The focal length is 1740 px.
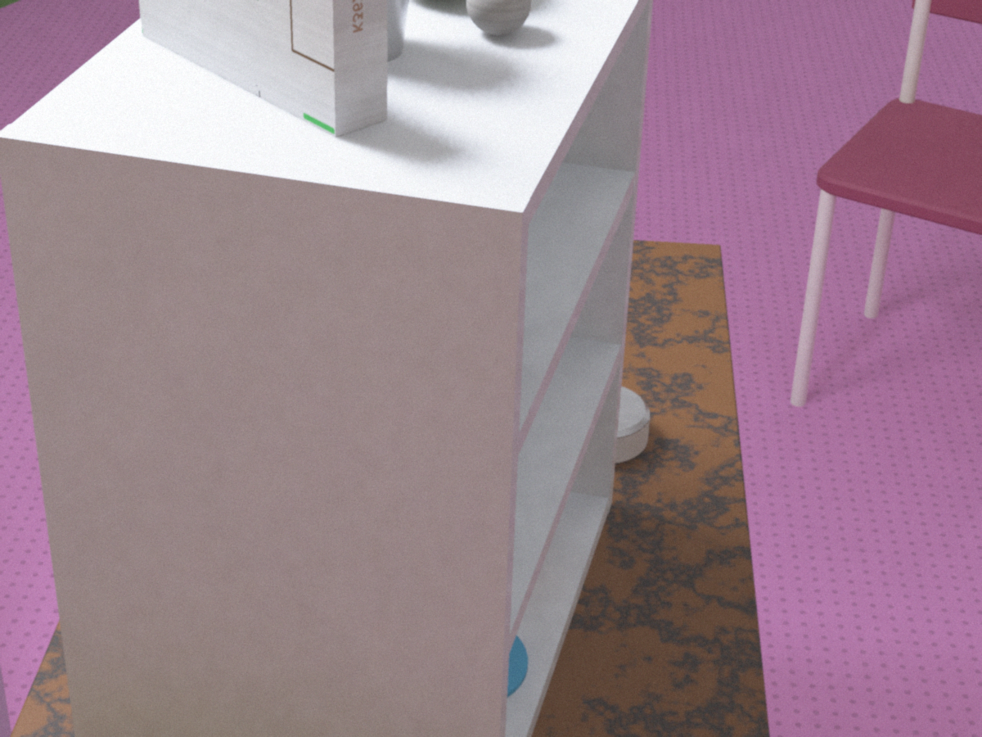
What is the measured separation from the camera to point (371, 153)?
0.92 metres

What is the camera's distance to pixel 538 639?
49.39 inches

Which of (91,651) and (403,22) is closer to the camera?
(403,22)

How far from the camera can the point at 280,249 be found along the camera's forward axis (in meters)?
0.92

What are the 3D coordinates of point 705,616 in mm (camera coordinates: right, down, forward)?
(161, 186, 1306)

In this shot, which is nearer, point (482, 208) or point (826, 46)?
point (482, 208)

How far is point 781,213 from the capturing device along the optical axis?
383.5cm

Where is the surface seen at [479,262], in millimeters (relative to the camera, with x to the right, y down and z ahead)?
(-6, -54, 891)

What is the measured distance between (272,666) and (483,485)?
211 millimetres

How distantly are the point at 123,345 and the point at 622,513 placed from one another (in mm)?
550

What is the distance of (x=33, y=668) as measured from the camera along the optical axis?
8.288 ft

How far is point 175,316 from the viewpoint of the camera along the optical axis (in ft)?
3.15

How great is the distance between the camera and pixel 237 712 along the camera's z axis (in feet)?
3.63

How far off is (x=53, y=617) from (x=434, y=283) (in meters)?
1.88

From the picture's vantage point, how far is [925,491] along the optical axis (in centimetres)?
296.3

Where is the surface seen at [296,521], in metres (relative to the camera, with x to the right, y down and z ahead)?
(-0.113, 0.089, 1.013)

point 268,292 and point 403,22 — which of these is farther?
point 403,22

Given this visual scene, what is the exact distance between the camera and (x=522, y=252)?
0.89 m

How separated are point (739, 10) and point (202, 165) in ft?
13.72

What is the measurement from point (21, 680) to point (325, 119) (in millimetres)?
1768

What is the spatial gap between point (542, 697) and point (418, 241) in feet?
1.46

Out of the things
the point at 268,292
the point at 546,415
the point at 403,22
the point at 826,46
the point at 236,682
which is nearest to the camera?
the point at 268,292

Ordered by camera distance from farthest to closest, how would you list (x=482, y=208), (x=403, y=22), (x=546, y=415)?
(x=546, y=415) → (x=403, y=22) → (x=482, y=208)
